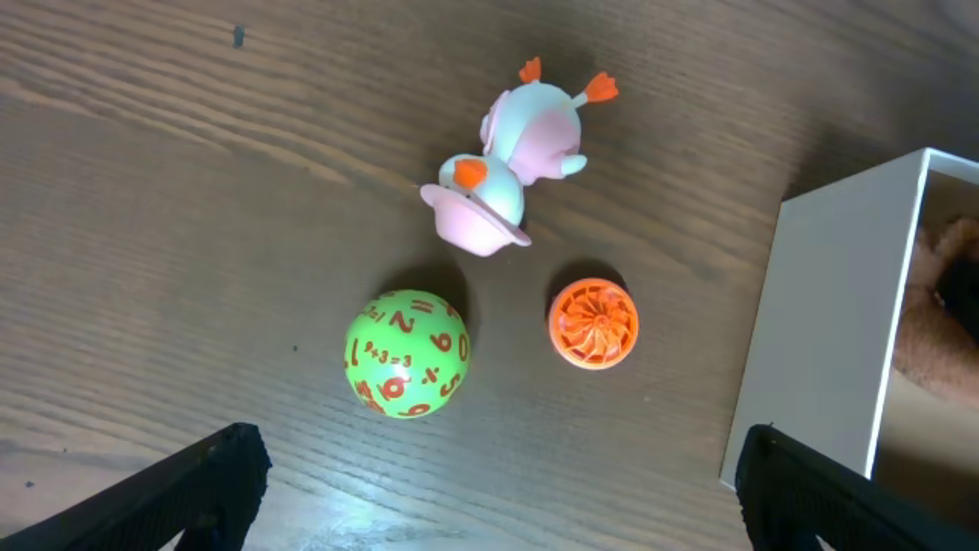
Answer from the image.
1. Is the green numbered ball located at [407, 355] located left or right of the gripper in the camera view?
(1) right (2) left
2
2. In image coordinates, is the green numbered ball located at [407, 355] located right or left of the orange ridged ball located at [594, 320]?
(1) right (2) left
2
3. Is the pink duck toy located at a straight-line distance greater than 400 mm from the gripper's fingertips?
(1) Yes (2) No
2
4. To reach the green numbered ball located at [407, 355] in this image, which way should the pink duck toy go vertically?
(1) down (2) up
1
